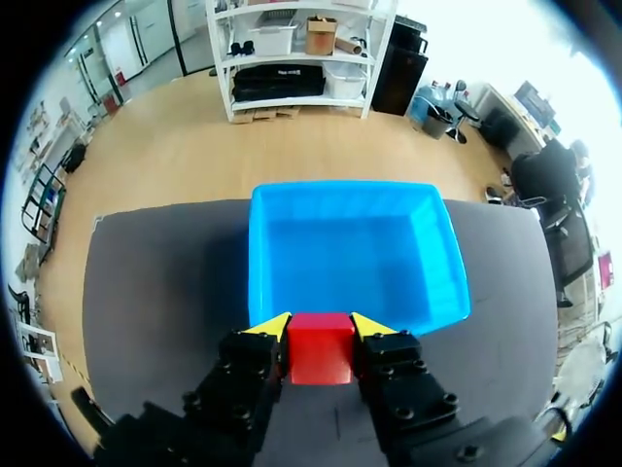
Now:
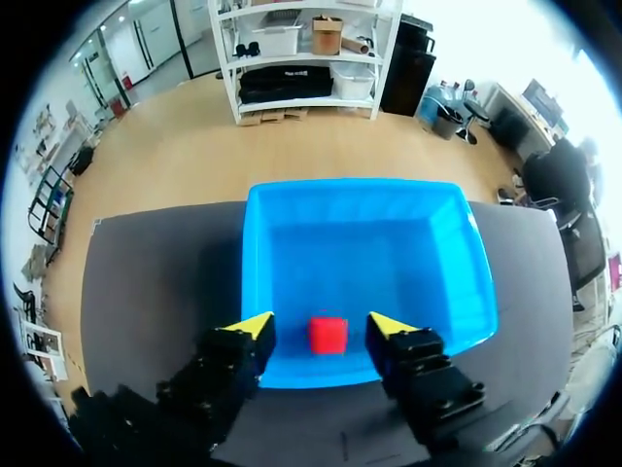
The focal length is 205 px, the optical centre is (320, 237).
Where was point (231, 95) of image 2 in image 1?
[225, 93]
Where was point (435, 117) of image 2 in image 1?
[426, 116]
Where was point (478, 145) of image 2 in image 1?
[468, 144]
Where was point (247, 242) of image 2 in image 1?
[252, 237]
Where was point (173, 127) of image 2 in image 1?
[166, 125]
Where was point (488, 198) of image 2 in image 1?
[476, 197]
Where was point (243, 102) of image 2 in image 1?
[236, 100]
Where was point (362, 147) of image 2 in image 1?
[353, 146]
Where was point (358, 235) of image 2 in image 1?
[346, 232]
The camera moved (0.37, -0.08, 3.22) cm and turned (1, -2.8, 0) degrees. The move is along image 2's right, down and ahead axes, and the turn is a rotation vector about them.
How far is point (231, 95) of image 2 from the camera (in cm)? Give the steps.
Match in image 1: (225, 93)
Lens distortion: too large to triangulate
Depth by eye ≈ 111.7 cm
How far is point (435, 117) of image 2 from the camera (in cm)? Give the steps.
Match in image 1: (426, 116)
Lens distortion: too large to triangulate
Depth by eye ≈ 131.8 cm
